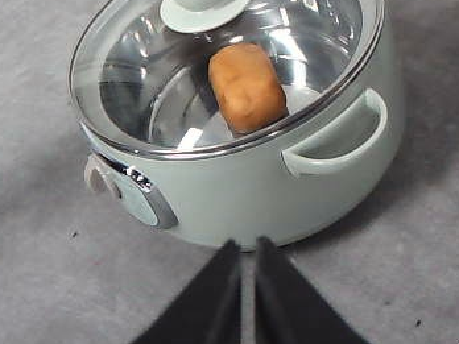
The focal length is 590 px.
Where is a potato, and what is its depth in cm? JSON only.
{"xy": [247, 88], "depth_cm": 45.1}
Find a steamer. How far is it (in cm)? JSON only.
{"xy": [249, 156], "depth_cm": 36.4}
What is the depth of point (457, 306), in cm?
39.4
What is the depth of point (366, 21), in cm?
40.9
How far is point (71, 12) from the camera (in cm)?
78.4
